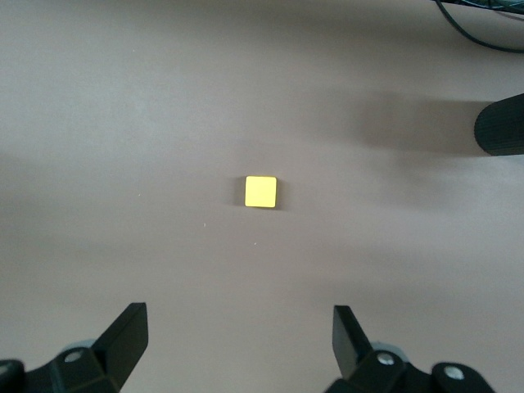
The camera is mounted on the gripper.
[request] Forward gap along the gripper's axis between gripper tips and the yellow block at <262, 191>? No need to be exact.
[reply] 37cm
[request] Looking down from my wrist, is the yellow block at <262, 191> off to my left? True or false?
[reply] false
